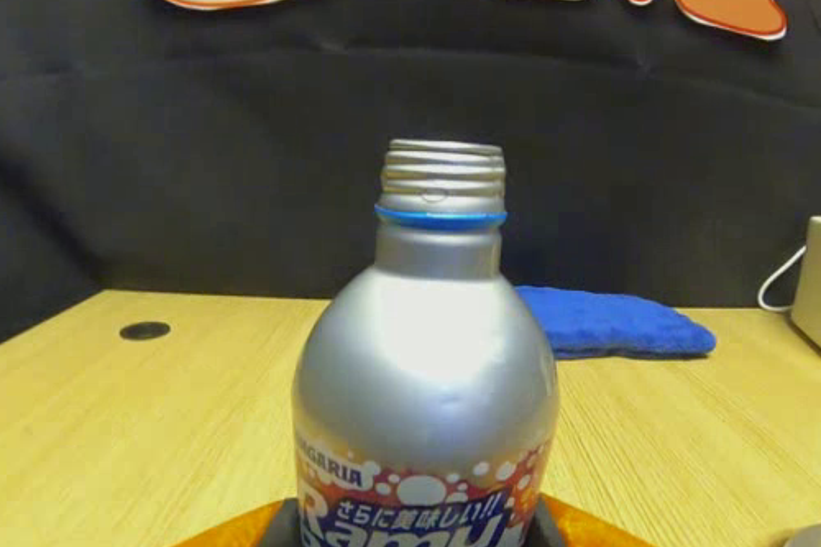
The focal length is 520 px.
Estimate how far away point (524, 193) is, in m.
0.54
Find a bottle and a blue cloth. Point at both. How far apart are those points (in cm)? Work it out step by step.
Bottle: pixel (426, 398), depth ~ 8.9 cm
Blue cloth: pixel (601, 324), depth ~ 46.1 cm
Difference across the image ~ 18.1 cm
Depth difference = 46.1 - 8.9 = 37.2 cm
Total distance = sqrt(difference across the image**2 + depth difference**2) = sqrt(18.1**2 + 37.2**2) = 41.4 cm
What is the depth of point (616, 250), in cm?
57.8
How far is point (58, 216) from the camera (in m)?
0.52
